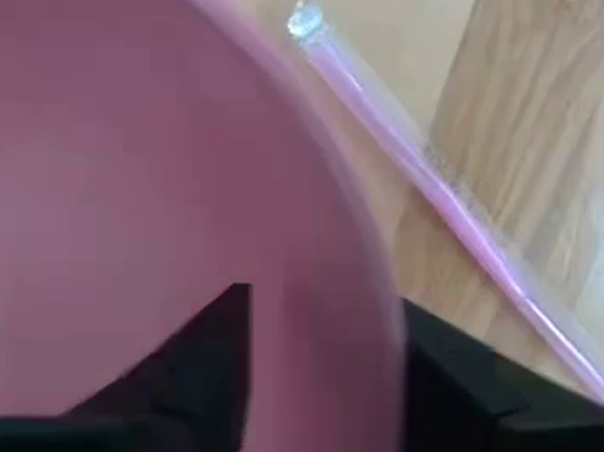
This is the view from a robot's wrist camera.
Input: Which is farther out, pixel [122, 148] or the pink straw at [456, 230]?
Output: The pink straw at [456, 230]
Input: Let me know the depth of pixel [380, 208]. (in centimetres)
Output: Approximately 14.8 centimetres
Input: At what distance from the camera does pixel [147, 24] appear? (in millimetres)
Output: Approximately 115 millimetres
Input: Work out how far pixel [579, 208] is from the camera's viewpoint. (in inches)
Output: Approximately 6.4 inches
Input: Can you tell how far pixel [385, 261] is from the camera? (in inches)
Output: Approximately 5.9 inches
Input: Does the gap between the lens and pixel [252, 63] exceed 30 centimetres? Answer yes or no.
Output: No
